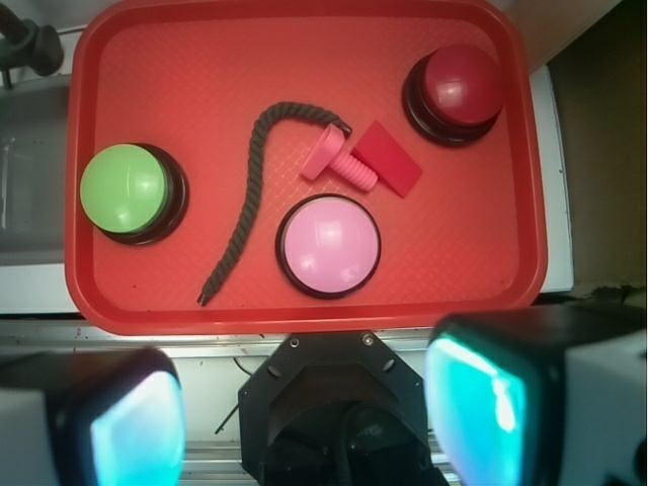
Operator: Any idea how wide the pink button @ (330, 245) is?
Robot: 7.9 cm
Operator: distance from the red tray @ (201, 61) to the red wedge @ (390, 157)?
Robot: 19.1 cm
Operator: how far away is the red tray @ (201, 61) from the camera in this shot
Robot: 29.5 cm
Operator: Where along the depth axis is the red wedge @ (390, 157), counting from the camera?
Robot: 27.8 cm
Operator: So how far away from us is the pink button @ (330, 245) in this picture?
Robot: 25.2 cm
